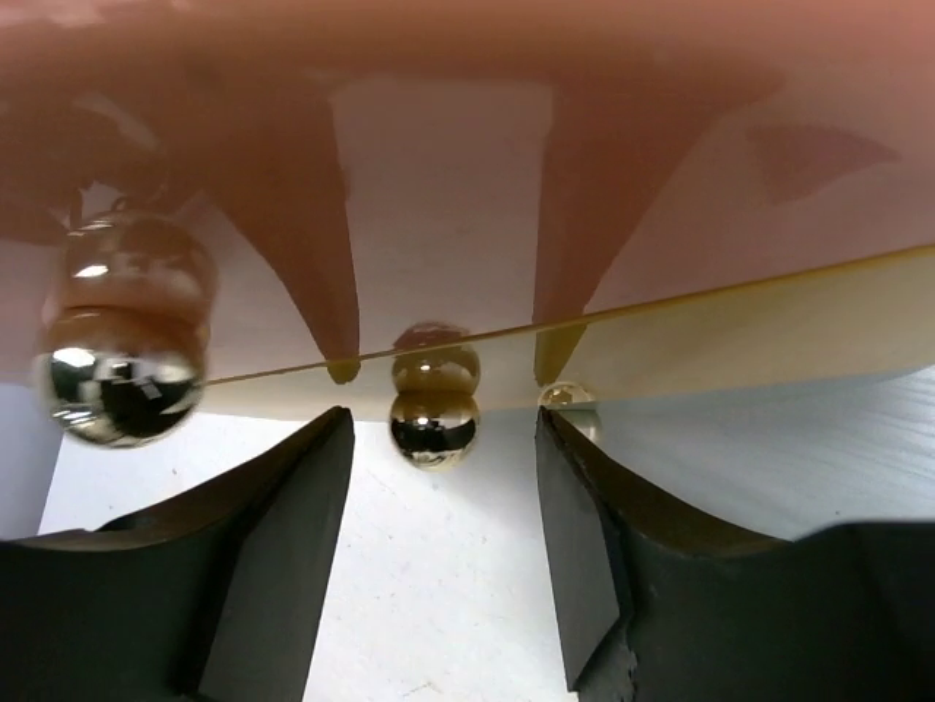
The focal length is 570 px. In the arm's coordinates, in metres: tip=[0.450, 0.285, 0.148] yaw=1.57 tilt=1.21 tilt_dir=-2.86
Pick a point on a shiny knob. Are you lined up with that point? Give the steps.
Shiny knob: at (434, 420)
Spot straight below the gripper: (443, 423)
Offset right in the image ≈ 0.013 m
Offset up in the image ≈ -0.002 m
Image right, in the arm's axes = (cos(yaw), sin(yaw)) = (cos(1.57), sin(1.57)) = (0.001, 1.000)
Image up, in the arm's axes = (-sin(yaw), cos(yaw)) = (-1.000, 0.001)
Move = offset right · image right + offset up · image up = 0.013 · (0.001, 1.000) + (-0.002) · (-1.000, 0.001) = (0.002, 0.013) m
Goal = tip + move = (0.450, 0.285) + (0.002, 0.013) = (0.452, 0.298) m
Length of the move = √(0.002² + 0.013²) = 0.013 m
Lined up (within 0.02 m)? 0.013 < 0.02, so yes
